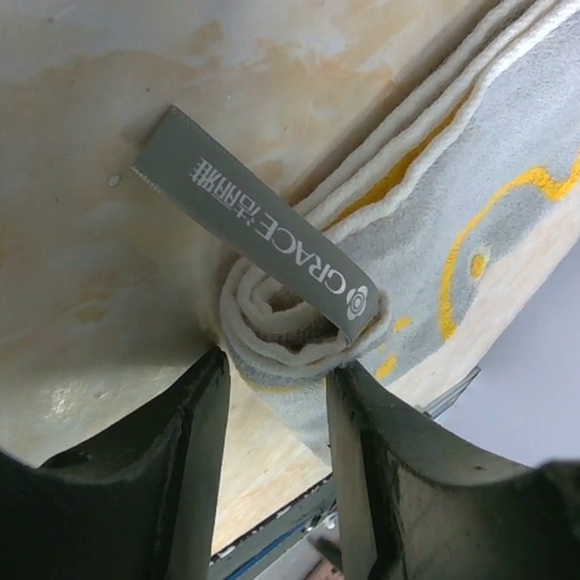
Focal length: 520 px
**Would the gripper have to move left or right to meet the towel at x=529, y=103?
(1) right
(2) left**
1

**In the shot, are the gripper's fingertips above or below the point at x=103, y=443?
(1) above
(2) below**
1

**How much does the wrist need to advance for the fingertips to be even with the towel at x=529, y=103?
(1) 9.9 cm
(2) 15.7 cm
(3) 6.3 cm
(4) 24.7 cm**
3

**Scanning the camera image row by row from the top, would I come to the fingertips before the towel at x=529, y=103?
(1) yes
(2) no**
2

